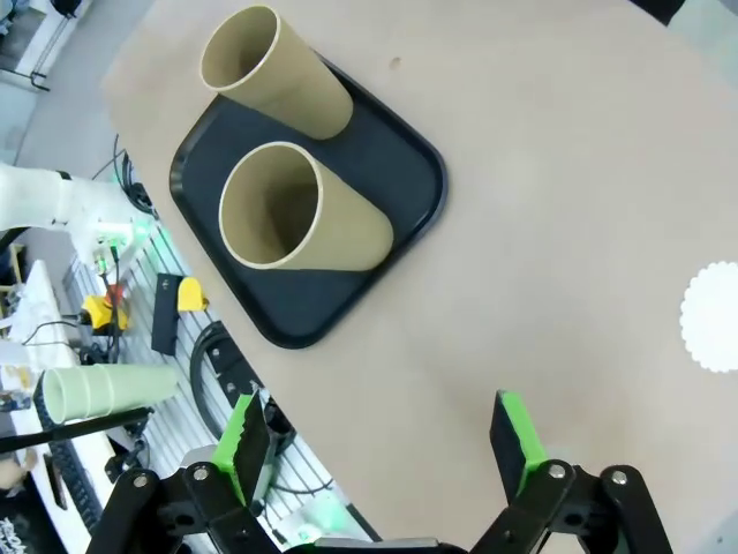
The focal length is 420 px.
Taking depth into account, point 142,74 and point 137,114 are 9 centimetres apart.
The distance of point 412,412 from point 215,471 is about 31 centimetres.
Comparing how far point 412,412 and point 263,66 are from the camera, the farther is point 412,412.
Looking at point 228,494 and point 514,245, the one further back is point 514,245.
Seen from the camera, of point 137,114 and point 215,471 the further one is point 137,114.
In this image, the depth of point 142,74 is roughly 59 centimetres.
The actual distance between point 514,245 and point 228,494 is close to 33 centimetres.
